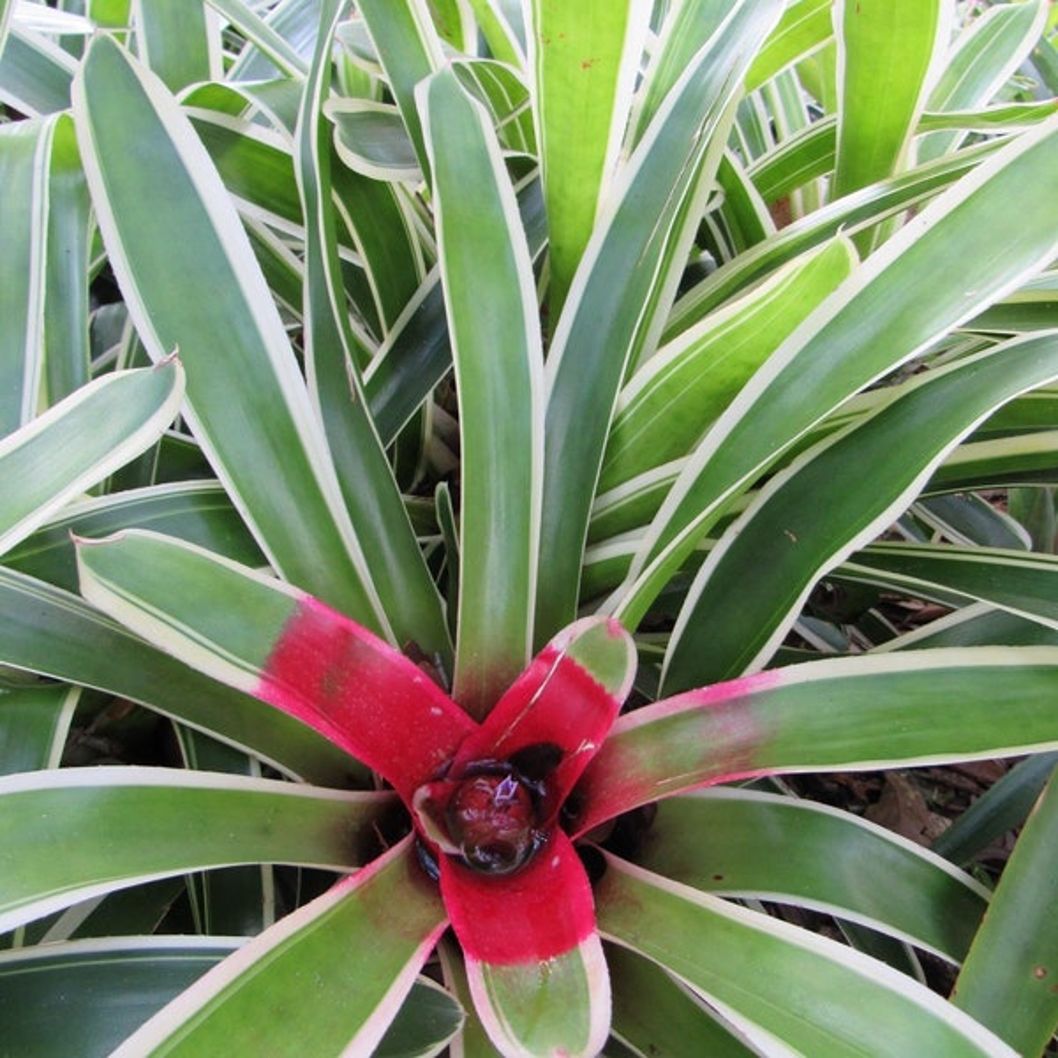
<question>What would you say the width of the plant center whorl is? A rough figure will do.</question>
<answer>Approx. 0.04 m.</answer>
